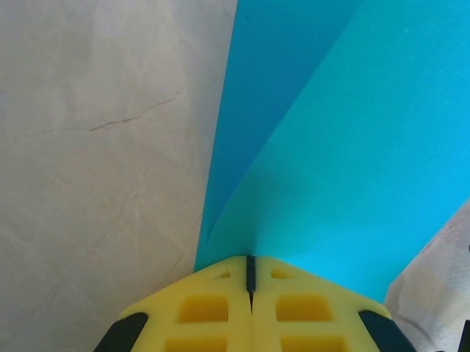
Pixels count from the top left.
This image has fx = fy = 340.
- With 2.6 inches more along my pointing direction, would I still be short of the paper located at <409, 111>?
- Nope.
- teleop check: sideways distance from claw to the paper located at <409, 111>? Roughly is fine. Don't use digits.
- Two inches to the right.
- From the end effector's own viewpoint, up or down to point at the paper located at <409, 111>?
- Up.
